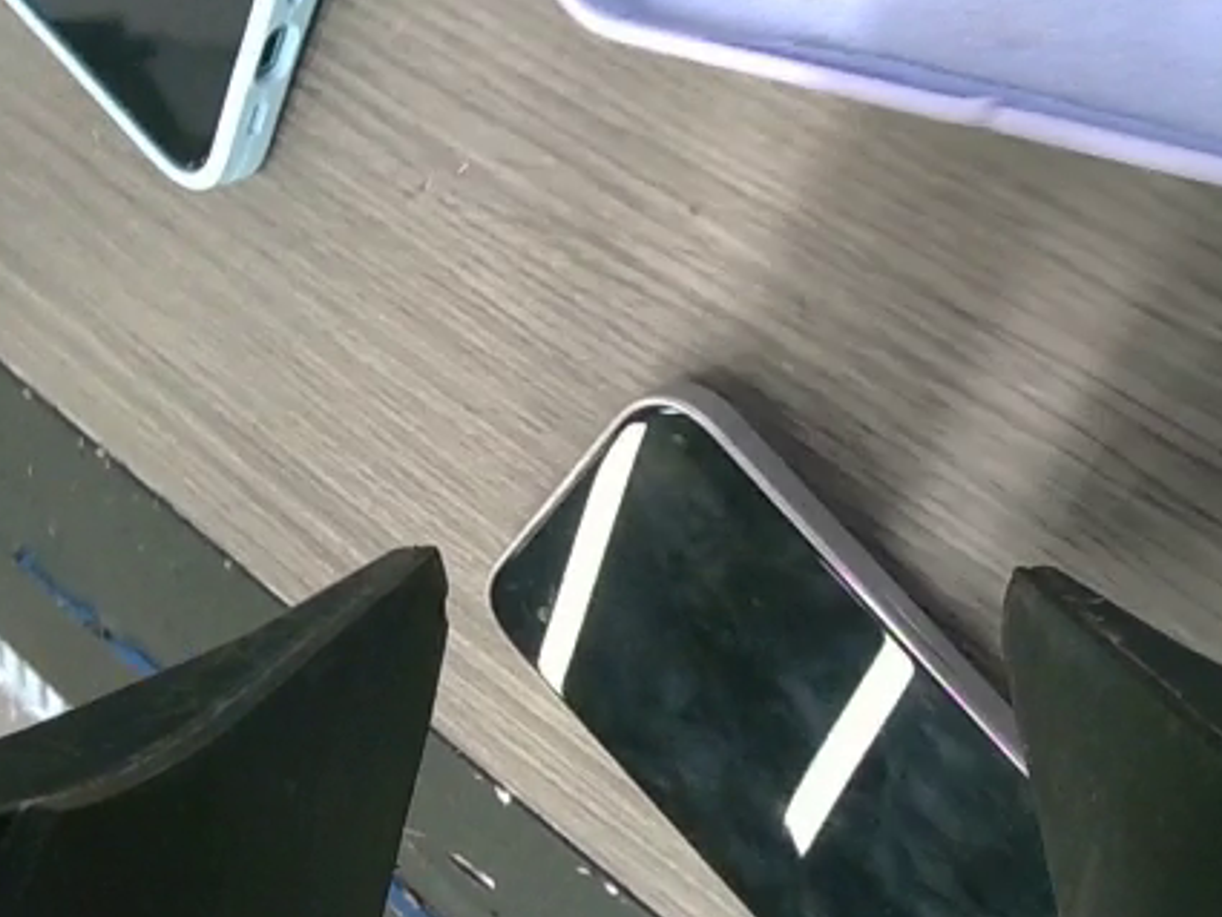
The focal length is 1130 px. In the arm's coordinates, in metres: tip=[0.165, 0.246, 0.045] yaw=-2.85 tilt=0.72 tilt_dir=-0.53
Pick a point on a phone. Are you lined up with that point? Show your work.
Phone: pixel (688, 599)
Spot straight below the gripper: (797, 532)
Error right in the picture ~ -0.020 m
Error up in the picture ~ -0.017 m
Picture right, in the arm's axes = (cos(yaw), sin(yaw)) = (cos(-2.85), sin(-2.85)) = (-0.958, -0.287)
Picture up, in the arm's axes = (-sin(yaw), cos(yaw)) = (0.287, -0.958)
Move = error right * picture right + error up * picture up = -0.020 * (-0.958, -0.287) + (-0.017) * (0.287, -0.958) = (0.014, 0.022) m
Target = tip + move = (0.165, 0.246) + (0.014, 0.022) = (0.179, 0.268) m
Distance to move = sqrt(0.014**2 + 0.022**2) = 0.026 m
Lined up (within 0.02 m)? 0.026 >= 0.02, so no
